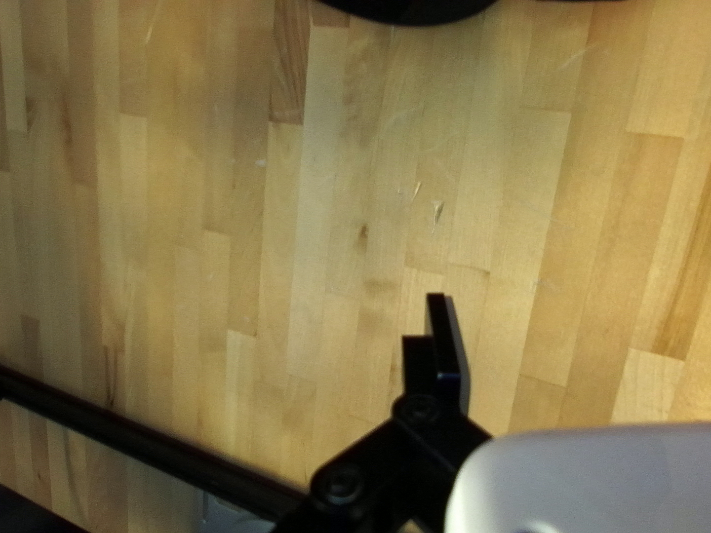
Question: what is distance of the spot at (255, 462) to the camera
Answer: 43.0 centimeters

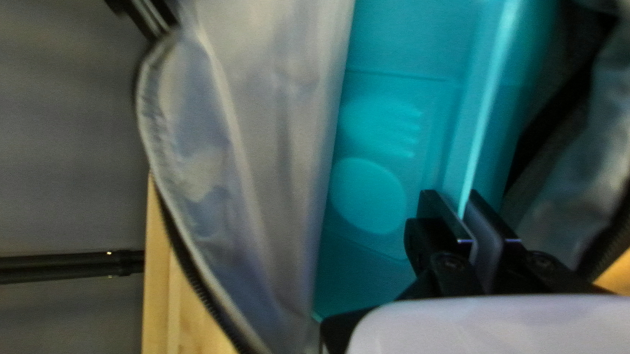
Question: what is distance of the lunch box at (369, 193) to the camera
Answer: 18.7 centimeters

